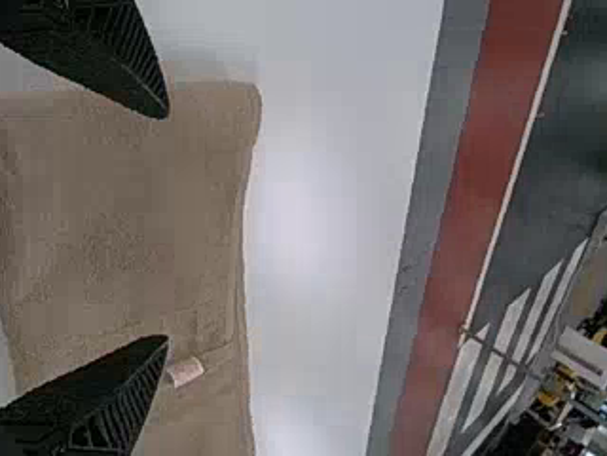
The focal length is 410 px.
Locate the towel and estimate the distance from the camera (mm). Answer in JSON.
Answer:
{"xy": [122, 228], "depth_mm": 295}

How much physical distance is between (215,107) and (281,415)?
44.8 cm

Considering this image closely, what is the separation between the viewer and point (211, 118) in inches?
11.48

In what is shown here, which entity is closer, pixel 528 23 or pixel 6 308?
pixel 6 308

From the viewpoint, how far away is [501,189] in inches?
111.93

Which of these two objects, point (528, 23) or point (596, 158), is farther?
point (596, 158)

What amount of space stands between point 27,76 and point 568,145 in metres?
4.015

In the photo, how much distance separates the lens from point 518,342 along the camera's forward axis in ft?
16.724

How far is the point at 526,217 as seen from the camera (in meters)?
3.400

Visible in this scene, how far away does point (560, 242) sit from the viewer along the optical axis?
4.497 meters

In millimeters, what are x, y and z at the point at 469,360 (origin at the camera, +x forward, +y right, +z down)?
(3951, 1647, 1308)

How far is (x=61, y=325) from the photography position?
0.295 meters

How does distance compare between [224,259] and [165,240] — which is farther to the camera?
[224,259]

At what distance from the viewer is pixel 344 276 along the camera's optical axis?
0.529 m

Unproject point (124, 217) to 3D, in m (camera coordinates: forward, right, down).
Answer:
(0.292, -0.123, -0.007)

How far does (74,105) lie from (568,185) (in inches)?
177.73

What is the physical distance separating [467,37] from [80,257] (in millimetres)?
2060

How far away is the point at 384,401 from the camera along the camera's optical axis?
10.005ft
